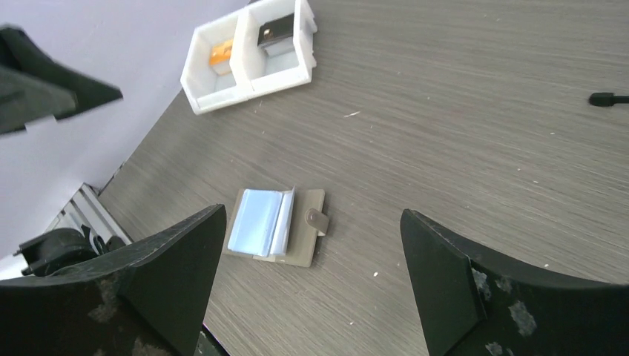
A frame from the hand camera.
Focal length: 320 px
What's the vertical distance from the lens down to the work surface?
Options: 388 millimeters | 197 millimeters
388 millimeters
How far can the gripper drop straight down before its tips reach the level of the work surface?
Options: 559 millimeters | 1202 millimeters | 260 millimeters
260 millimeters
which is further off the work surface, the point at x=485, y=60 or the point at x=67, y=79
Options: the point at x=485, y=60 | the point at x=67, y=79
the point at x=67, y=79
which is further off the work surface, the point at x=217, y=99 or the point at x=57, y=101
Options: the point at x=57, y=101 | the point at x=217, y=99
the point at x=57, y=101
